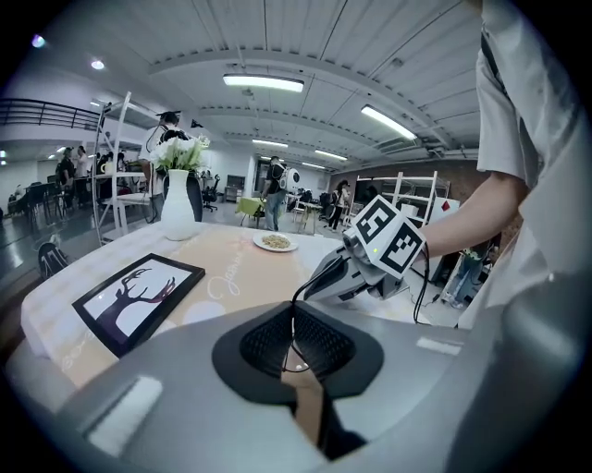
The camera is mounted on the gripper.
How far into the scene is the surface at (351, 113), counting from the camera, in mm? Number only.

2309

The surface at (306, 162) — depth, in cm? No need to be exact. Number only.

498

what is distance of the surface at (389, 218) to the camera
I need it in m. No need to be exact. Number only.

0.14

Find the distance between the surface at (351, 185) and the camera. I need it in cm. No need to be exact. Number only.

465

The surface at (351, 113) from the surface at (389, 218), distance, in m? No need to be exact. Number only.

3.56

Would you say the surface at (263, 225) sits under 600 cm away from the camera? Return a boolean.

true

